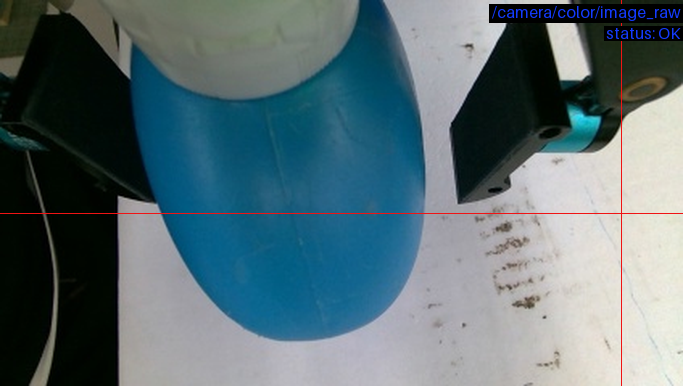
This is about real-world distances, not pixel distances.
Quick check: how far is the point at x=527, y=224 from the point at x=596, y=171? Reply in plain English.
The direct distance between the point at x=527, y=224 and the point at x=596, y=171 works out to 6.1 centimeters.
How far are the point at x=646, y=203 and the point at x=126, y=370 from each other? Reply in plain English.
Measured point to point, the point at x=646, y=203 and the point at x=126, y=370 are 33.0 centimeters apart.
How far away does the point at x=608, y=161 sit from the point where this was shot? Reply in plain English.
Looking through the camera, the point at x=608, y=161 is about 22.8 centimeters away.
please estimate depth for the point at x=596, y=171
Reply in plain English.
From the viewpoint of this photo, the point at x=596, y=171 is 22.6 centimeters away.
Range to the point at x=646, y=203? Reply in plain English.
The point at x=646, y=203 has a depth from the camera of 21.9 centimeters.
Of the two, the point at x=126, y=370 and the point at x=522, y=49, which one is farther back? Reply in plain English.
As for the point at x=126, y=370 and the point at x=522, y=49, the farther away is the point at x=126, y=370.
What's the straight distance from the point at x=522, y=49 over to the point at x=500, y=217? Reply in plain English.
The 3D distance between the point at x=522, y=49 and the point at x=500, y=217 comes to 16.6 centimeters.
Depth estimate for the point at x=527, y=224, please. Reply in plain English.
Seen from the camera, the point at x=527, y=224 lies at a depth of 21.7 centimeters.
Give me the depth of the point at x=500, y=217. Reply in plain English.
The range from the camera to the point at x=500, y=217 is 21.8 centimeters.
